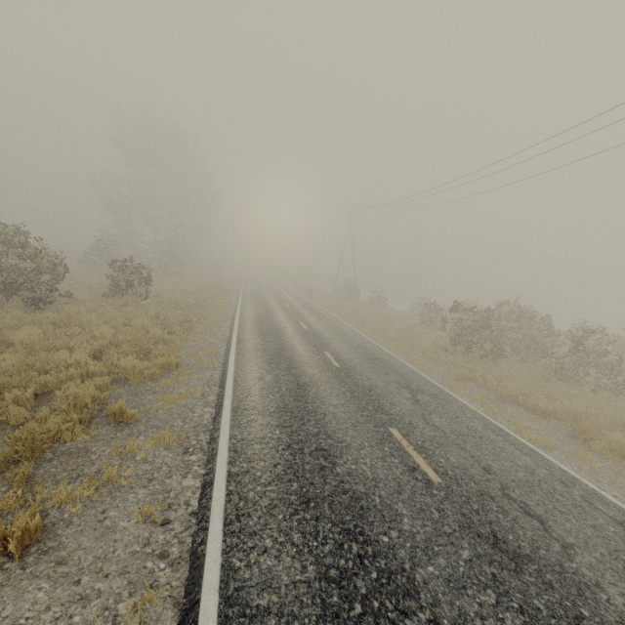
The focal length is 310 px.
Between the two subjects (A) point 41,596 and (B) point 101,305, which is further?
(B) point 101,305

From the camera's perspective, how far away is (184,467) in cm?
511

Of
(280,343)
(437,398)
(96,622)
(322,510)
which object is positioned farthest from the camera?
(280,343)

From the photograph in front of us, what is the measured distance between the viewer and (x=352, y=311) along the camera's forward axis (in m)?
27.9

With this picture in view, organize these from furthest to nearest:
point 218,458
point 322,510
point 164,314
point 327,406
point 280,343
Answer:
1. point 164,314
2. point 280,343
3. point 327,406
4. point 218,458
5. point 322,510

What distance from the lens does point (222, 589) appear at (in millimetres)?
3213

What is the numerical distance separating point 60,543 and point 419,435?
6.26 metres

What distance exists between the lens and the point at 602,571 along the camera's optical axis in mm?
4082

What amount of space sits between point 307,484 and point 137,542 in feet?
7.56

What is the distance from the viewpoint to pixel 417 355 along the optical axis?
52.1 ft

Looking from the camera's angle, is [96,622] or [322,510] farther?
[322,510]

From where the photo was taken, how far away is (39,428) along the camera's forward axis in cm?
520

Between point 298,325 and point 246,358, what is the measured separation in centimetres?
691

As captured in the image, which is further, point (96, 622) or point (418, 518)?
point (418, 518)

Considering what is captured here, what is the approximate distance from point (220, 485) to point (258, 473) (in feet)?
2.02

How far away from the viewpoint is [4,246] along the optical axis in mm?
13219

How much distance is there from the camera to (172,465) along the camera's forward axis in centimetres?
514

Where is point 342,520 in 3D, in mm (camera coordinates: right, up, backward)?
(405, -2833, -4246)

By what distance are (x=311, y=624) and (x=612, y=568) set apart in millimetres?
4214

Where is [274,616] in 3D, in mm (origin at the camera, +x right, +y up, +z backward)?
(-363, -2934, -3014)
